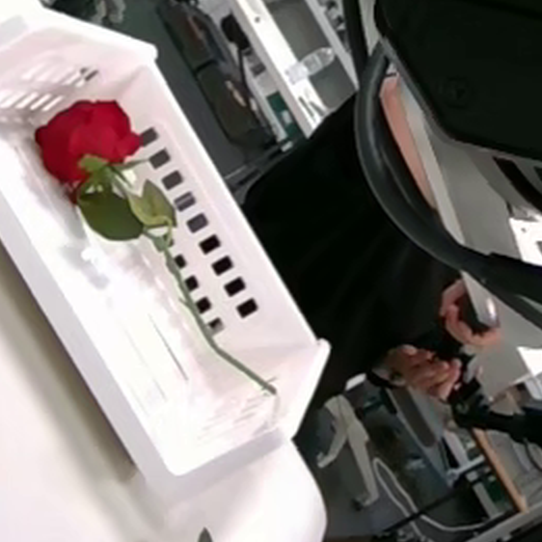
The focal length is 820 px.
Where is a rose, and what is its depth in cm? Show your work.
Location: (63, 148)
Opposite edges: (45, 163), (128, 116)
Size in the image = √((128 − 45)² + (163 − 116)²) = 95 px
True size ≈ 8.2 cm
Depth = focal length × true size ÷ size in the image = 820 × 8.2 ÷ 95 = 70.8 cm
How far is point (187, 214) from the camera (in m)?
0.824
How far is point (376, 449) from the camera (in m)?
4.052
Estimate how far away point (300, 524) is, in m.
0.834
